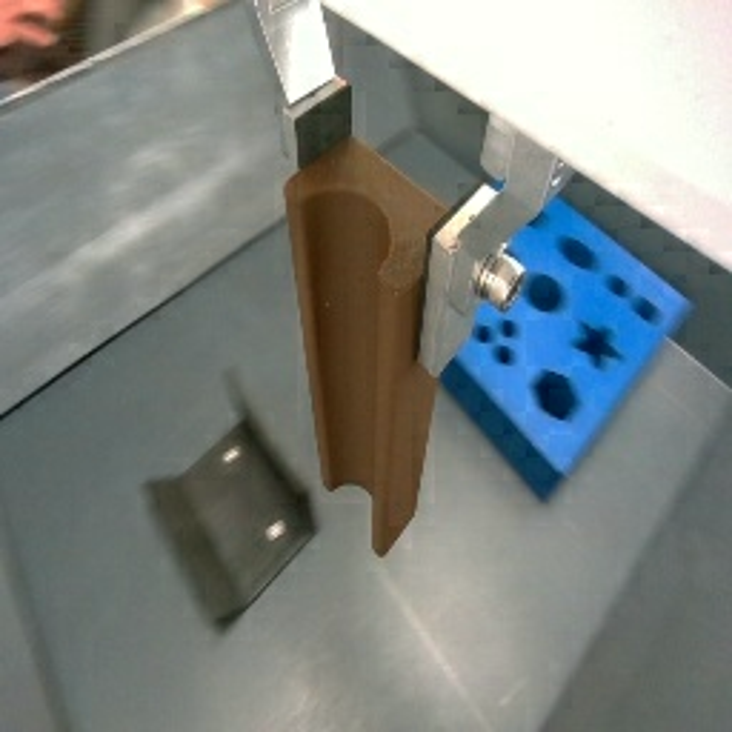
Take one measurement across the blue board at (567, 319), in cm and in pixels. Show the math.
True size ≈ 22.8 cm
Opposite edges: (487, 429), (619, 250)
Size in pixels = √((619 - 487)² + (429 - 250)²) = 222 px
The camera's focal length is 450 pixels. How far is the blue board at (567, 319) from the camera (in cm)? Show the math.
Distance from the camera = focal length · true size / size in pixels = 450 · 22.8 / 222 = 46.2 cm
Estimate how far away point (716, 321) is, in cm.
47.0
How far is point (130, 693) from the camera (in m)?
0.358
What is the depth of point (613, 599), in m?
0.385
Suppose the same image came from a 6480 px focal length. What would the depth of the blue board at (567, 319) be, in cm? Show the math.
Distance from the camera = focal length · true size / size in pixels = 6480 · 22.8 / 222 = 665.5 cm
